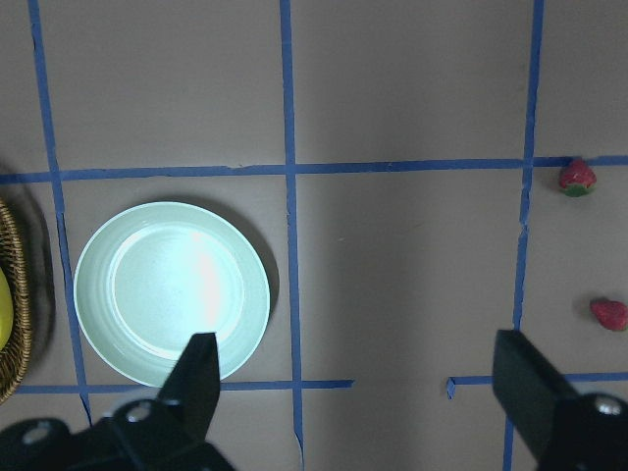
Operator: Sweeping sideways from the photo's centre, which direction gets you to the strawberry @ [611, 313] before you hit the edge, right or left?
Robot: right
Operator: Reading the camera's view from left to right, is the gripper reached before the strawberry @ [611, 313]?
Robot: yes
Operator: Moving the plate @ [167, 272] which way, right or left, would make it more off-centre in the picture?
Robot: left
